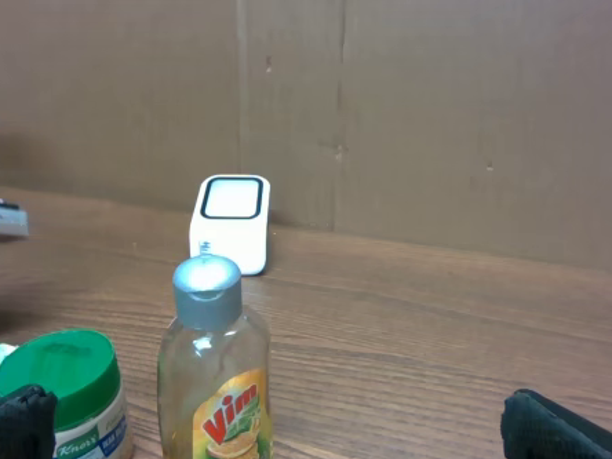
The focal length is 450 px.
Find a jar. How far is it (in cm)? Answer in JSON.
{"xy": [65, 363], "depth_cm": 26.3}
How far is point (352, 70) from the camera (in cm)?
56.3
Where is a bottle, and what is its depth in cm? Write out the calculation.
Pixel: (215, 415)
Endpoints: (158, 378), (268, 374)
Apparent span = √((268 − 158)² + (378 − 374)²) = 110 px
Actual span ≈ 5.6 cm
Distance = focal length × actual span / apparent span = 450 × 5.6 / 110 = 22.9 cm
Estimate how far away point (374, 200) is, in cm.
62.2
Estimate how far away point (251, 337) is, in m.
0.227
